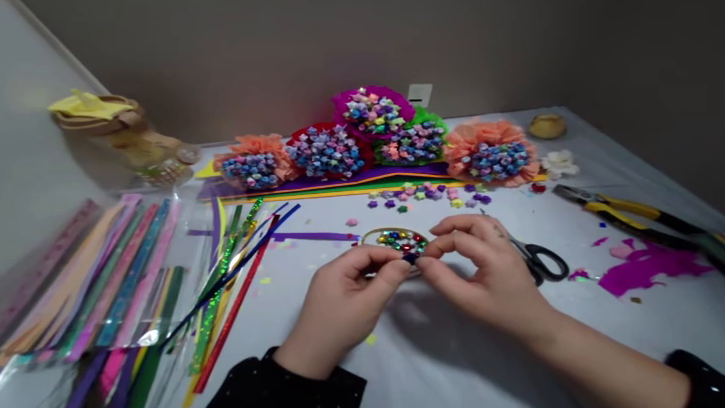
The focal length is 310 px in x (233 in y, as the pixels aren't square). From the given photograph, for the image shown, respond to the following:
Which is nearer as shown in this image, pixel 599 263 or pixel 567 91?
pixel 599 263

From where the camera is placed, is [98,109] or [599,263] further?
[98,109]

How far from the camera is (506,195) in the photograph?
0.43 m

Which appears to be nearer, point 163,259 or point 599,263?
point 599,263

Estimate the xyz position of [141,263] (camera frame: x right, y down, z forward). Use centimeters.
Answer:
(-26.2, 9.1, 40.6)

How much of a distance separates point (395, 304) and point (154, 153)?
44.9 cm

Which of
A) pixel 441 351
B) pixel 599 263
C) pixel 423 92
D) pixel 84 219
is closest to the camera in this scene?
pixel 441 351

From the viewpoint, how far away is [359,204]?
17.60 inches

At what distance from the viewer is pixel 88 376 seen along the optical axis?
32.1 centimetres

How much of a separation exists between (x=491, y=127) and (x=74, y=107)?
53.5cm

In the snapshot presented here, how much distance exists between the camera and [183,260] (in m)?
0.42

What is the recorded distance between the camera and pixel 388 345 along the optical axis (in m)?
0.32

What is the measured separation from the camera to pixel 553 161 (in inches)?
17.34

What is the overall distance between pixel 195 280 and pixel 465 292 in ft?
1.02

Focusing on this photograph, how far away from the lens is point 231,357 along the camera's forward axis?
340 millimetres

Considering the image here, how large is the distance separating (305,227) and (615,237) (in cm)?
38.1

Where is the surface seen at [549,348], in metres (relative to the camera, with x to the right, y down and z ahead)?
(0.130, 0.130, 0.230)

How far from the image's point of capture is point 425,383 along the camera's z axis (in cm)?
29.8

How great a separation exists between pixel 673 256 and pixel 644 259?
0.099 ft

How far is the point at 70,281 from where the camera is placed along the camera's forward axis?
1.291 feet

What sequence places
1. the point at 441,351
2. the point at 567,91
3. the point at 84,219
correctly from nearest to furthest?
the point at 441,351 → the point at 84,219 → the point at 567,91

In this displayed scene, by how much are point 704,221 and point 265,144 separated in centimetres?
56.7

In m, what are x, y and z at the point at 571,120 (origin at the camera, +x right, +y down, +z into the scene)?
(0.396, -0.211, 0.553)
